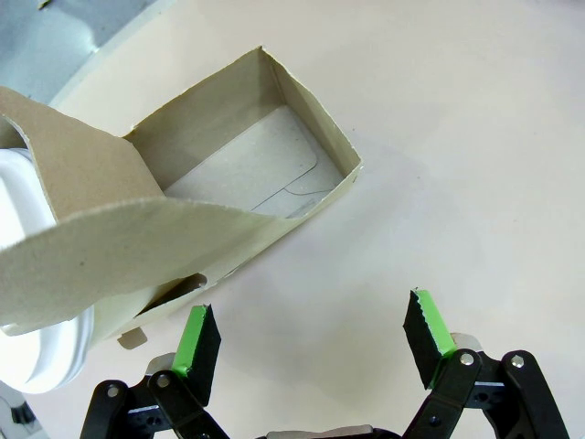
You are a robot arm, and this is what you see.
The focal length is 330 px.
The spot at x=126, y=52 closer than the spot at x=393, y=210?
no
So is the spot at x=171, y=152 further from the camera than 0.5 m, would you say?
no
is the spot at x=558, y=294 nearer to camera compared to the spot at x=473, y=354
no
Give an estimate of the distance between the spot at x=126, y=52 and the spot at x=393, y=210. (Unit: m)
approx 0.29 m
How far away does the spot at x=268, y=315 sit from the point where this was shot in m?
Roughly 0.24 m from the viewpoint.
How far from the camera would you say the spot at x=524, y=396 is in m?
I'd say 0.07 m.
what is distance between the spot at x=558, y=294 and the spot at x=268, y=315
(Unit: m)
Close to 0.24 m.
